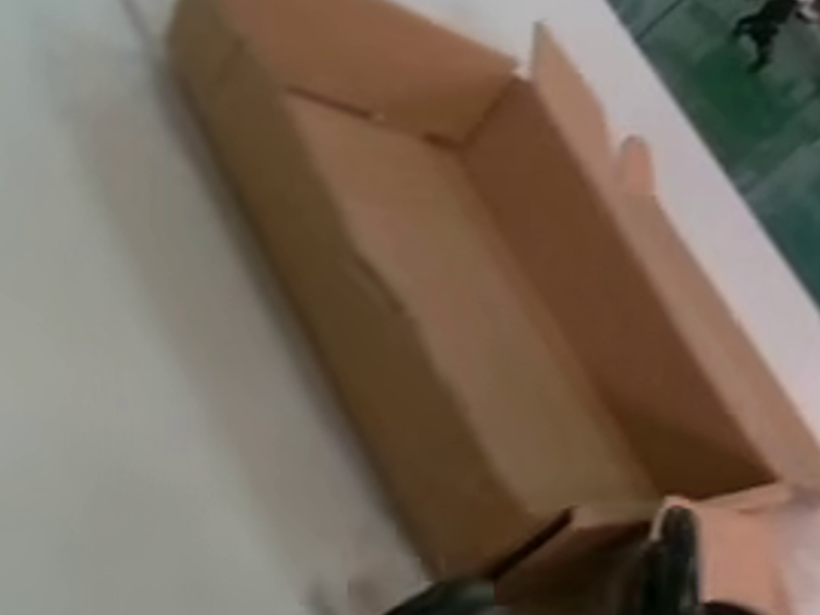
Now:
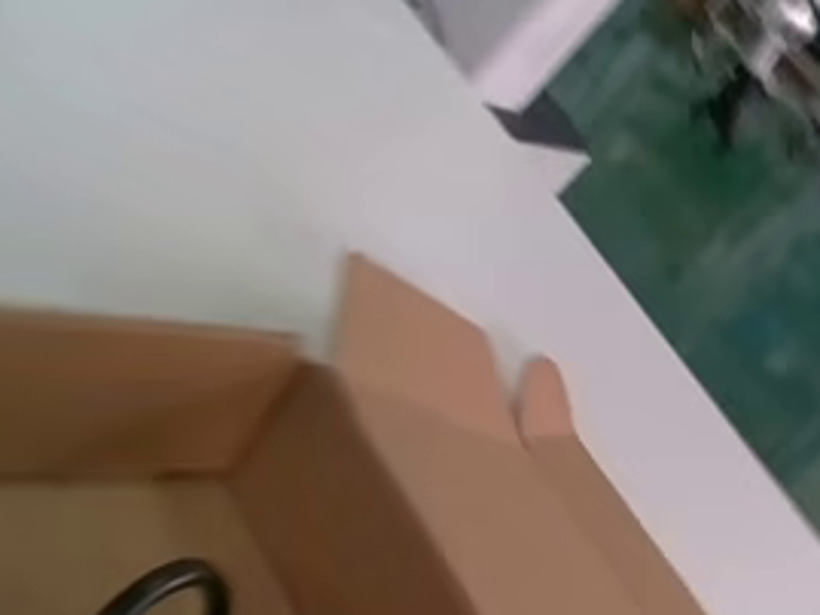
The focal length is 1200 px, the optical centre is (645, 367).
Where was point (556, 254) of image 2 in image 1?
[639, 87]
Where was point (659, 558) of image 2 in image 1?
[712, 288]
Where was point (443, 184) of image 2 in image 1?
[559, 20]
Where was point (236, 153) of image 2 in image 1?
out of view
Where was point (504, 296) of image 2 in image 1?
[605, 104]
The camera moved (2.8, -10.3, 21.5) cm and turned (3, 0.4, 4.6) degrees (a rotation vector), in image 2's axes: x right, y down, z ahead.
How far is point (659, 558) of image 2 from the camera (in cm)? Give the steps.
Match in image 1: (712, 288)
Lens distortion: small
Without the rotation = (712, 288) rotated by (-3, -0.4, -4.6) degrees = (699, 346)
Disparity in y = 346 - 558 = -212 px
Pixels from centre = 346 - 367 = -21 px
Depth = (focal length * move down - pixels from centre * move ahead) / disparity = (1200 * (-10.3) - (-21) * 21.5) / (-212) = (-12360 - (-451.5)) / (-212) = -11908.5 / (-212) = 56.2 cm
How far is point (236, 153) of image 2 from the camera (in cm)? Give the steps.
Match in image 1: out of view, so can't triangulate
Depth by eye: about 54.8 cm
